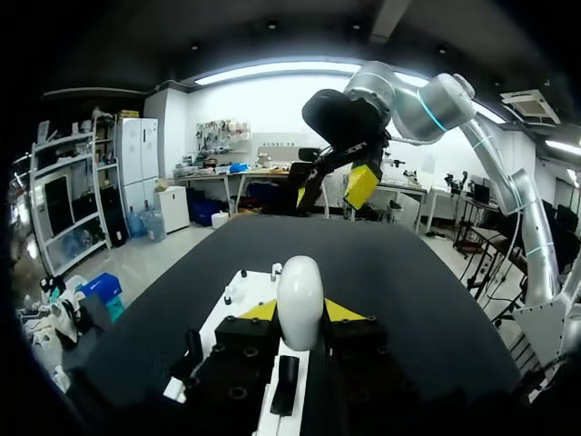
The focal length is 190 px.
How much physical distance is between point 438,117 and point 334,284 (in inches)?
14.82

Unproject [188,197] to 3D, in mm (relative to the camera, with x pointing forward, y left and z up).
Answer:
(2717, 1900, 514)

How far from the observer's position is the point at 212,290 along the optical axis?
0.320m

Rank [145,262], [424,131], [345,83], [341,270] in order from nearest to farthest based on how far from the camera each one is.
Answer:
[424,131] < [341,270] < [145,262] < [345,83]

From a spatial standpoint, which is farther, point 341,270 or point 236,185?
point 236,185

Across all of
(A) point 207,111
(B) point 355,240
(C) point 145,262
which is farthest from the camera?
(A) point 207,111

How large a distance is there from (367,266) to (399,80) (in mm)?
424

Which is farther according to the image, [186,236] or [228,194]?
[228,194]

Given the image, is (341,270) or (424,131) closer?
(424,131)

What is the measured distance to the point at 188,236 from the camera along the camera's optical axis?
89.56 inches

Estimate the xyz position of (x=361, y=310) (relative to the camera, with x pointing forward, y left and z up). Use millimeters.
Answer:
(293, -98, -137)

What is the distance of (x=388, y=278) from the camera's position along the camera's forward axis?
377 millimetres

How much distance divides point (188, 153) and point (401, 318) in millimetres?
4060

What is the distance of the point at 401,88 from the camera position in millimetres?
262

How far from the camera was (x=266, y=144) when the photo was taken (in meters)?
2.940

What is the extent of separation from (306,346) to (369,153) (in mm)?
193

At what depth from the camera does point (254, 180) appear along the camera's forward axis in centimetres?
285.6

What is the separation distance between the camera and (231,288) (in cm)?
32.0

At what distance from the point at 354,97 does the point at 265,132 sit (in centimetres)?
306.6

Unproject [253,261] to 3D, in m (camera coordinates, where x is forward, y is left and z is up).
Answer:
(0.429, 0.116, -0.075)

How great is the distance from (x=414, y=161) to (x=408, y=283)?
3032mm

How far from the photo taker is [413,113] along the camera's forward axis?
265 millimetres

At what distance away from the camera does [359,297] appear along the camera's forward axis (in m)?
0.324
